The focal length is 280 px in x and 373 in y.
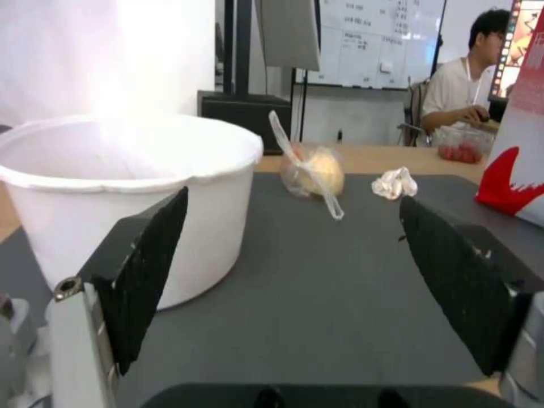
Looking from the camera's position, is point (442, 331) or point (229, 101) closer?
point (442, 331)

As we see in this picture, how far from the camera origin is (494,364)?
79 millimetres

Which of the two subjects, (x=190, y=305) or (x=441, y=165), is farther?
(x=441, y=165)

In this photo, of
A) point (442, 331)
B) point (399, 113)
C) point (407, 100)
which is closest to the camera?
point (442, 331)

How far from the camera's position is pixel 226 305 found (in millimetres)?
246

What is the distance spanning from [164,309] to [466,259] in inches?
8.60

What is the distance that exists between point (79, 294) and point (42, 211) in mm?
149

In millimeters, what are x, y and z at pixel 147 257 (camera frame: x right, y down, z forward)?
(-43, 14, 94)

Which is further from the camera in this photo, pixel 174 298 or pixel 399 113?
pixel 399 113

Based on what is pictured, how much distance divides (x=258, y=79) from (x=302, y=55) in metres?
1.192

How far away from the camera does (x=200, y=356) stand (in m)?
0.203

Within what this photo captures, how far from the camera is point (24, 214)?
19.3cm

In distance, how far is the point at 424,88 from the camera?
2188 millimetres

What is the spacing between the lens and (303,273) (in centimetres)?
29.2

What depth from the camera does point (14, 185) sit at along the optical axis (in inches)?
6.77

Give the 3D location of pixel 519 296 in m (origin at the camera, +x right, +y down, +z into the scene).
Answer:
(0.065, 0.018, 0.071)

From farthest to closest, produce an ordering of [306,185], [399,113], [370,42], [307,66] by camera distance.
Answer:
[399,113] → [370,42] → [307,66] → [306,185]

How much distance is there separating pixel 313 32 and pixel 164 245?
68.82 inches

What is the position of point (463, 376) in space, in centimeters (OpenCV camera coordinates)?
(14.6, 9.8, 20.7)

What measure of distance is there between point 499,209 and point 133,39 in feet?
2.633

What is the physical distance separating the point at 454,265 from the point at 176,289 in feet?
0.645

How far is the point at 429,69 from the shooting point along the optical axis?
3.157 metres

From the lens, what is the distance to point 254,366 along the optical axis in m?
0.201
